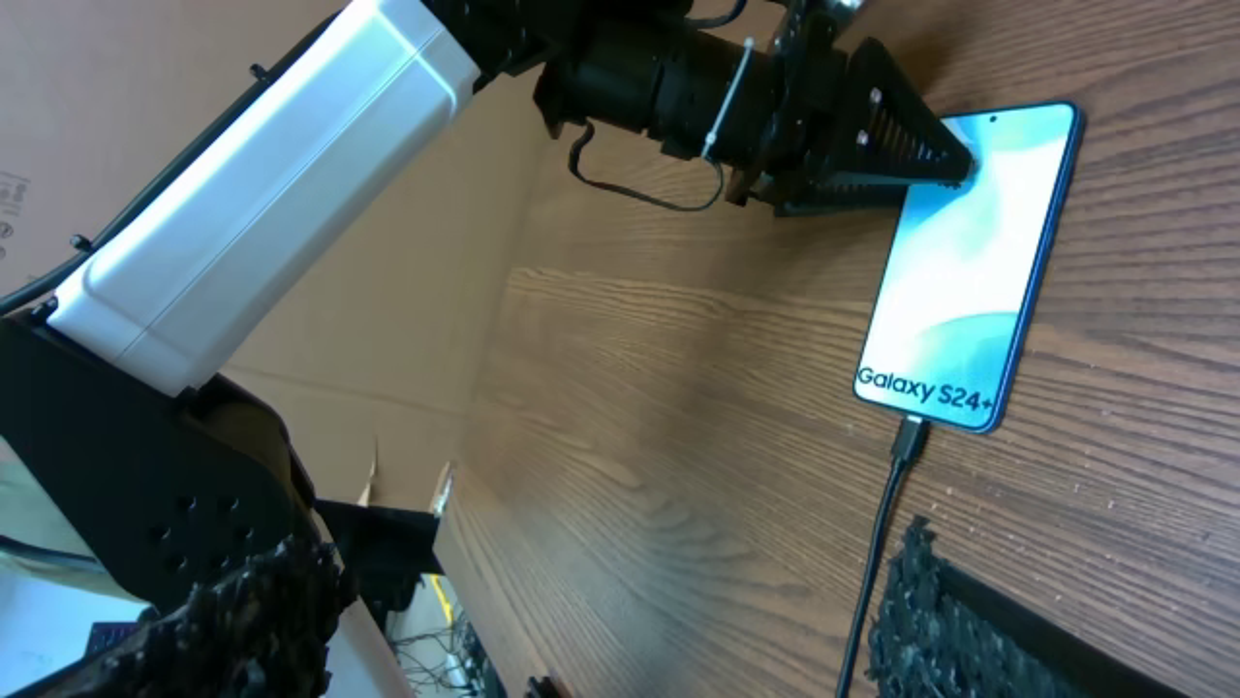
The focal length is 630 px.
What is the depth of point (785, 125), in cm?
28.8
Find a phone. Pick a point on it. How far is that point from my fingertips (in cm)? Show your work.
Where the fingertips would meet: at (613, 577), depth ≈ 9.5 cm
Phone: at (975, 231), depth ≈ 31.1 cm
Forward = object depth − fingertip depth = 31.1 − 9.5 = 21.6 cm
Right of the fingertips ≈ 18.0 cm
Down from the fingertips ≈ -9.2 cm
Distance = √(forward² + right² + down²) = √(21.6² + 18.0² + (-9.2)²) = 29.6 cm
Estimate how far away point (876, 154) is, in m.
0.298
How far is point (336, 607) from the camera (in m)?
0.095
